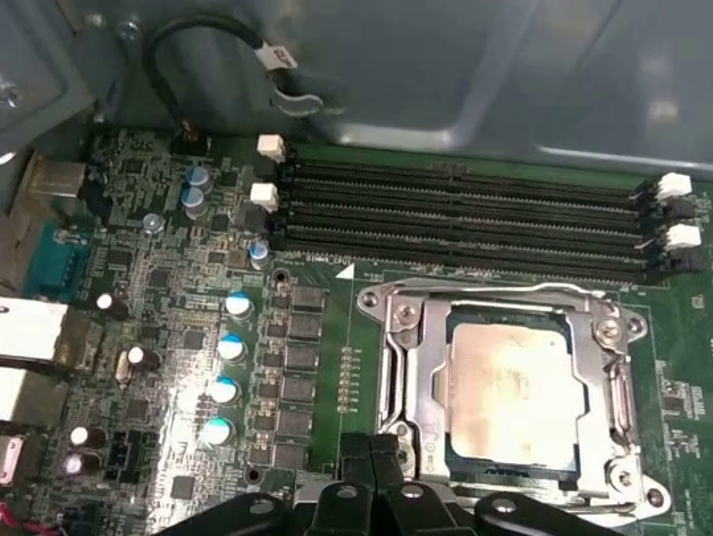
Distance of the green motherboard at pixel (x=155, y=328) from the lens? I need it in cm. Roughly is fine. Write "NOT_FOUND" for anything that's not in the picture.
About 18 cm
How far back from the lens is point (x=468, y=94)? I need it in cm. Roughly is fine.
About 18 cm
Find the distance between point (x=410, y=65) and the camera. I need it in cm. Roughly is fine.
About 17 cm
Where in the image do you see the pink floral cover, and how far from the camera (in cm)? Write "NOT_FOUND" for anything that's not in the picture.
NOT_FOUND
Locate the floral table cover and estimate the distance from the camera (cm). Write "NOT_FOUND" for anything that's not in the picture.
NOT_FOUND
